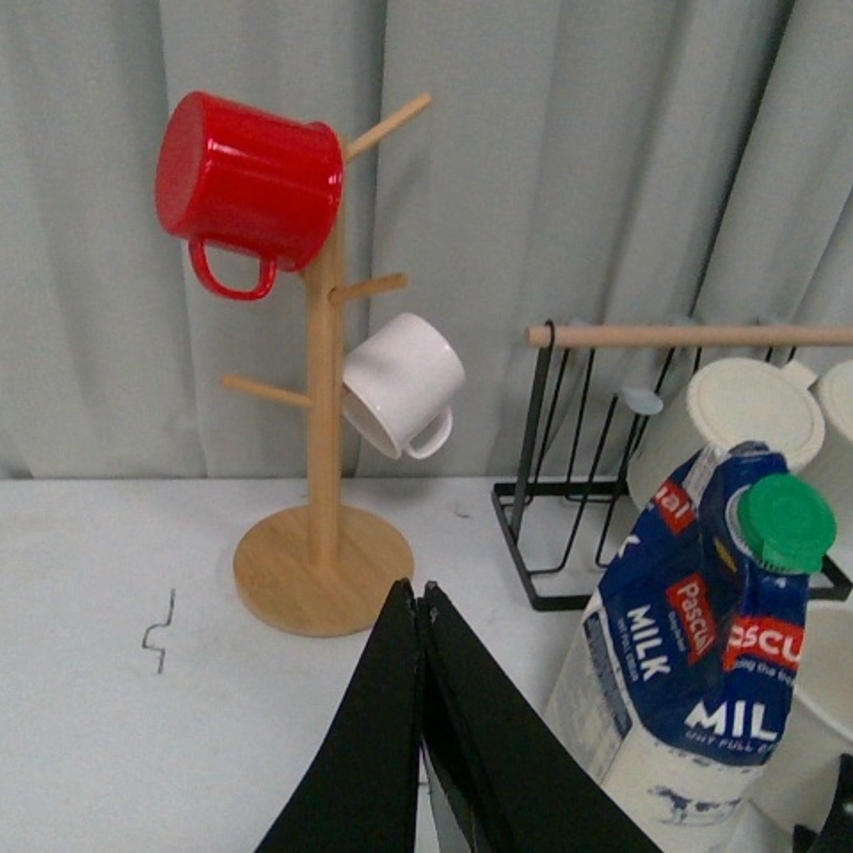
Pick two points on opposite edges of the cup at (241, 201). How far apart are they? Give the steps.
Real size ~ 8.6 cm
Edges: (157, 180), (331, 225)
Apparent size = sqrt((331 - 157)**2 + (225 - 180)**2) = 180 px
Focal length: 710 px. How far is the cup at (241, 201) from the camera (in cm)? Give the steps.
Distance = focal length * real size / apparent size = 710 * 8.6 / 180 = 33.9 cm
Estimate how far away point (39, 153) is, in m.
0.420
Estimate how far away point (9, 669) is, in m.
0.431
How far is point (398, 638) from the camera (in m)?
0.084
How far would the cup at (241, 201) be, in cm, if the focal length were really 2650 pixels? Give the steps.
Distance = focal length * real size / apparent size = 2650 * 8.6 / 180 = 126.6 cm
